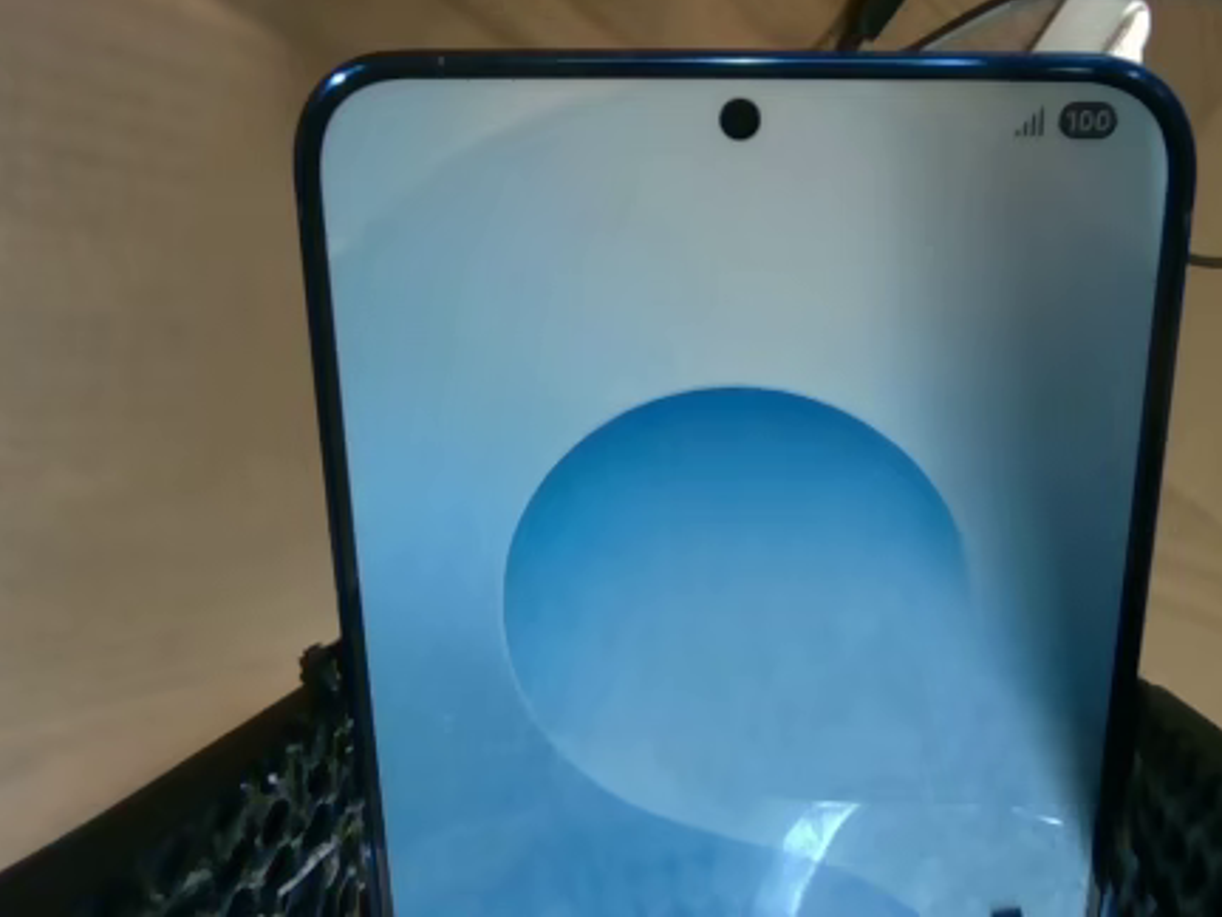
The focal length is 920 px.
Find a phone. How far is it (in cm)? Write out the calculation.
Position in the image: (748, 298)
Edge pixels: (329, 485), (1158, 485)
Size in the image = 1158 − 329 = 829 px
Actual size ≈ 7.4 cm
Distance from the camera = focal length × actual size / size in the image = 920 × 7.4 / 829 = 8.2 cm
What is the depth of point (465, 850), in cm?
8.9
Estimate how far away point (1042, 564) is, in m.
0.083
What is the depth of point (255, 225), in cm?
17.0
